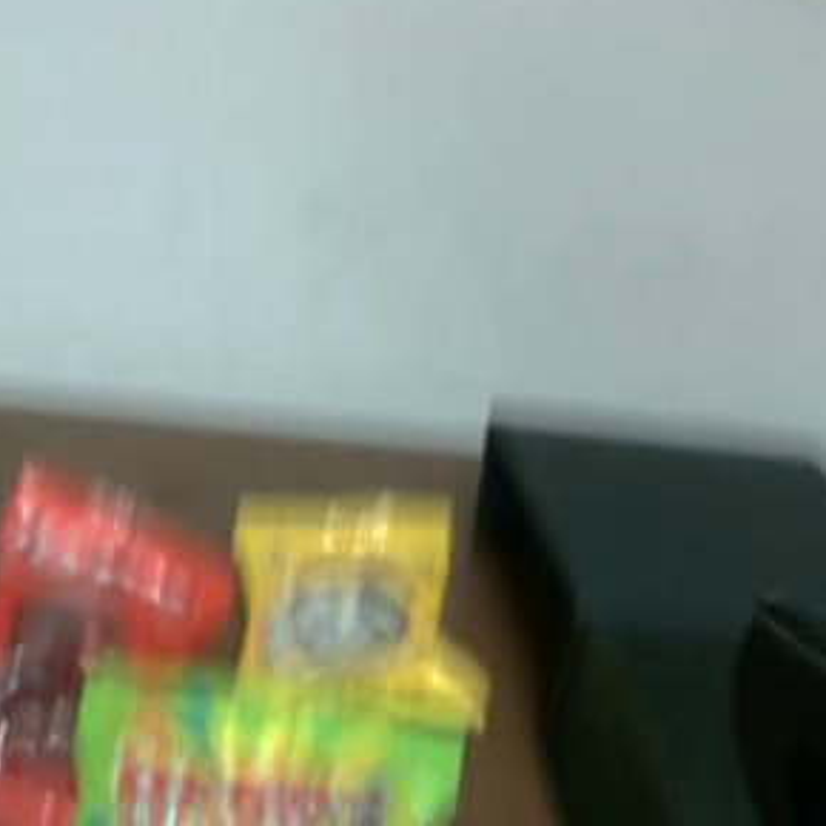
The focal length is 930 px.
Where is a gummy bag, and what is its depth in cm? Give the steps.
Location: (212, 750)
Opposite edges: (78, 741), (462, 741)
Apparent span = 462 − 78 = 384 px
Physical span ≈ 14.1 cm
Depth = focal length × physical span ÷ apparent span = 930 × 14.1 ÷ 384 = 34.1 cm
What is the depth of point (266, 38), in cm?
60.4
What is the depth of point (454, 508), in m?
0.597
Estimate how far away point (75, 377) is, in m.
0.669
